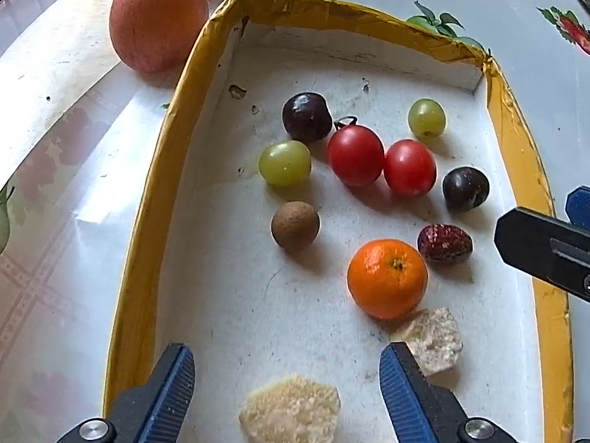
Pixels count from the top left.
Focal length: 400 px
Operator: To drag a selection box from the center of the brown longan at (295, 225) to the center of the pale crumbly chunk at (289, 418) in top-origin pixel coordinates, would the y displacement be positive or negative?
(a) negative (b) positive
Robot: (b) positive
Operator: Shifting my gaze from the pale crumbly chunk at (289, 418) to the apple at (158, 19) in this shot, do my eyes move left or right?
(a) left (b) right
Robot: (a) left
Operator: If this image were a map with north pointing up, which of the pale crumbly chunk at (289, 418) or the brown longan at (295, 225) would lie further north?
(a) the pale crumbly chunk (b) the brown longan
Robot: (b) the brown longan
Operator: Scanning the image from left to right, is the brown longan at (295, 225) passed before the apple at (158, 19)?
(a) no (b) yes
Robot: (a) no
Operator: If a sensor reports each object's distance from the lens in meters, which reading would be lower, the pale crumbly chunk at (289, 418) or the apple at (158, 19)?
(a) the apple (b) the pale crumbly chunk
Robot: (b) the pale crumbly chunk
